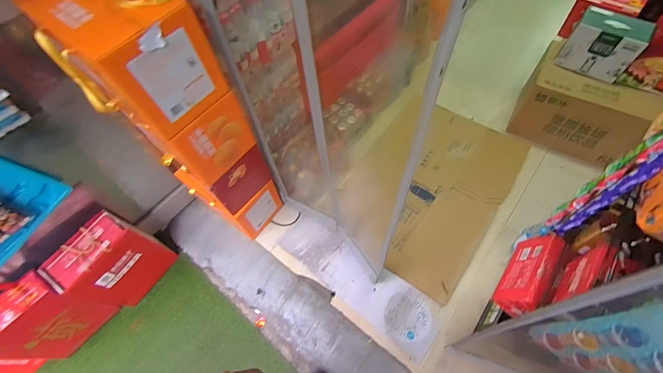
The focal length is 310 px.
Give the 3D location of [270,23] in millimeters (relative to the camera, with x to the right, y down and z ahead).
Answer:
(-214, -576, 1092)

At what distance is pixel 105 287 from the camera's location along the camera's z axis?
136.9 cm

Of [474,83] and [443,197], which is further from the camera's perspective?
[474,83]

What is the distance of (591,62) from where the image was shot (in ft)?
5.025

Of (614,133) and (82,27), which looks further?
(614,133)

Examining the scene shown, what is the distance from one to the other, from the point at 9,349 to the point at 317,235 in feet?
4.431

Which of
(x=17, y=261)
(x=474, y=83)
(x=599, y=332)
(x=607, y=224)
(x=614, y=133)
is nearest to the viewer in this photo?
(x=599, y=332)

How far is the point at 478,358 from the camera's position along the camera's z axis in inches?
47.71

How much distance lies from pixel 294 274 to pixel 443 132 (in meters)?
1.197

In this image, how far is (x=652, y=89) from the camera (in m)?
1.498

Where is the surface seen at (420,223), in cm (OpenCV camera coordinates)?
(45.1, 18.6, 156.8)

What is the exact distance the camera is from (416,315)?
1.356 metres

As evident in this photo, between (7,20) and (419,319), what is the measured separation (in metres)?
1.697

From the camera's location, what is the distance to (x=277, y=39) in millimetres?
1150

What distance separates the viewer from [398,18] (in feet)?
6.384

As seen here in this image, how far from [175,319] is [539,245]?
1629 mm

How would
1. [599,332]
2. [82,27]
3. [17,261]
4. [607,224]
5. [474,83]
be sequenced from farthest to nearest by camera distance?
1. [474,83]
2. [17,261]
3. [607,224]
4. [82,27]
5. [599,332]

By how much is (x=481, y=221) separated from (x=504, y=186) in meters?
0.283

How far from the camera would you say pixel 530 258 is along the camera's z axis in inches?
40.62

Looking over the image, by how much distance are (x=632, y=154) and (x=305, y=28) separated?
821 millimetres

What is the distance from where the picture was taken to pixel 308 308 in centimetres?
142.4

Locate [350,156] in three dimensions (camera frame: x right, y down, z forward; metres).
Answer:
(0.104, -0.166, 1.704)

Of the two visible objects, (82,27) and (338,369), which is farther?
(338,369)
